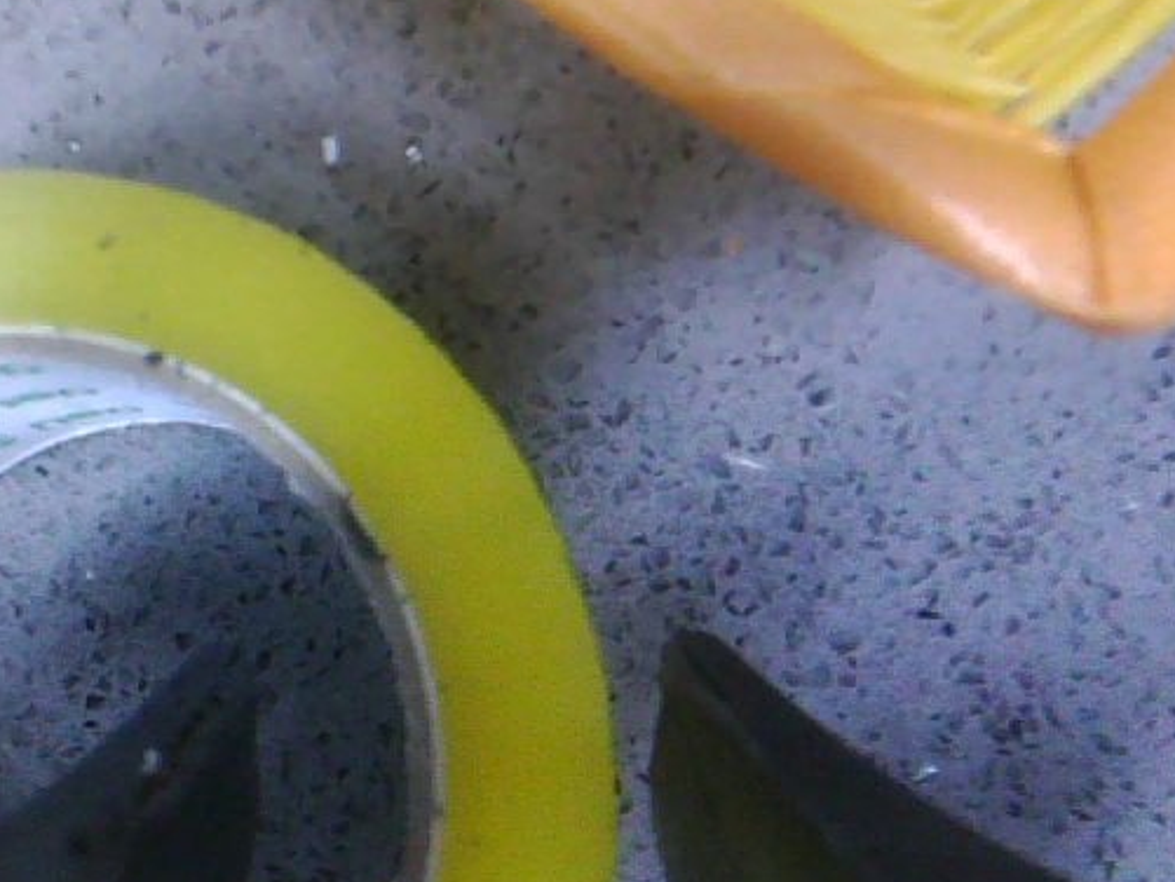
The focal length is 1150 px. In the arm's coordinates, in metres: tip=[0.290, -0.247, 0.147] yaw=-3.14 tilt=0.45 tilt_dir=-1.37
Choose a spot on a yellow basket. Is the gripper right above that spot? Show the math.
Yellow basket: at (899, 66)
Spot straight below the gripper: (440, 776)
Offset right in the image ≈ 0.034 m
Offset up in the image ≈ 0.060 m
Image right, in the arm's axes = (cos(yaw), sin(yaw)) = (cos(-3.14), sin(-3.14)) = (-1.000, -0.002)
Image up, in the arm's axes = (-sin(yaw), cos(yaw)) = (0.002, -1.000)
Move = offset right × image right + offset up × image up = 0.034 × (-1.000, -0.002) + 0.060 × (0.002, -1.000) = (-0.034, -0.060) m
Goal = tip + move = (0.290, -0.247) + (-0.034, -0.060) = (0.256, -0.307) m
Length of the move = √((-0.034)² + (-0.060)²) = 0.069 m
Lined up (within 0.02 m)? 0.069 ≥ 0.02, so no
